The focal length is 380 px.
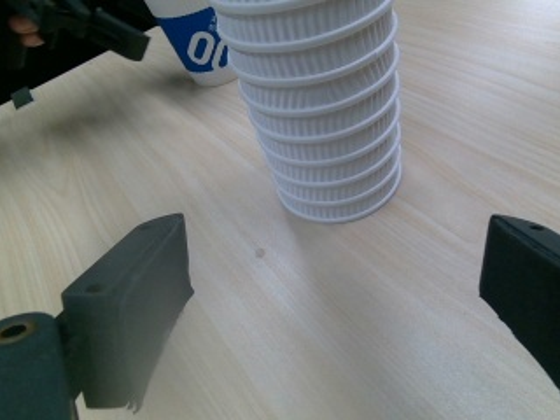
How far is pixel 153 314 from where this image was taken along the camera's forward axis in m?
0.079

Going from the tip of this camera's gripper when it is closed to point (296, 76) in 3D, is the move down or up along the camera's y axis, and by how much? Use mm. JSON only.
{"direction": "up", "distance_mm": 59}

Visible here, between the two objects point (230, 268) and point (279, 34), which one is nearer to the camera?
point (279, 34)

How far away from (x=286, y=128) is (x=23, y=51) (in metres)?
0.295

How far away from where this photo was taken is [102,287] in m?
0.068

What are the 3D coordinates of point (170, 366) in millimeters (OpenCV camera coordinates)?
(-52, 75, 184)

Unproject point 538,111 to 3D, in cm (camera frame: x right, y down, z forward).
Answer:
(16.5, -6.3, 23.3)

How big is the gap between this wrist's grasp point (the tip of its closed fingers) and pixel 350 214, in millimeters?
100

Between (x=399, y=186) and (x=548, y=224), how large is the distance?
0.078m

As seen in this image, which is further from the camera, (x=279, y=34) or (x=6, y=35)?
(x=6, y=35)

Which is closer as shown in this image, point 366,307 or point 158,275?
point 158,275

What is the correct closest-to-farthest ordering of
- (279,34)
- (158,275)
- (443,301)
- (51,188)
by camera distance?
(158,275) → (279,34) → (443,301) → (51,188)

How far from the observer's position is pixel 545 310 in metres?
0.074

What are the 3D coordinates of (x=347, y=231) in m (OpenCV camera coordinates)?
(0.038, 0.012, 0.210)

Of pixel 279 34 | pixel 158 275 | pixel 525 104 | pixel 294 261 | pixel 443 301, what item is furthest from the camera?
pixel 525 104

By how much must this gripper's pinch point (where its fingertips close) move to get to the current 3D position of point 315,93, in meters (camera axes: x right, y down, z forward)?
(0.000, -0.054, 0.043)

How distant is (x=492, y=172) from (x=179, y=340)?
193mm

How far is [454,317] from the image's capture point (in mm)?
164

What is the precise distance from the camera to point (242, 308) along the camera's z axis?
195mm

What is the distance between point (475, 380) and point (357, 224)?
9.4cm

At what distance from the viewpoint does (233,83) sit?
0.355 metres

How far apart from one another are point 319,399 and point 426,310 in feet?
0.201

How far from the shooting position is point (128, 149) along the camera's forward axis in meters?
0.323

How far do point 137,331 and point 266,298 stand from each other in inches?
4.98

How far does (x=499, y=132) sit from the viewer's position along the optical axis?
23.0cm

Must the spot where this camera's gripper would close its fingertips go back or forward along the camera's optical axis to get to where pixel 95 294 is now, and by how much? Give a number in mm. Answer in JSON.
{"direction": "back", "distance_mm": 47}

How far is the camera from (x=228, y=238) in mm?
228
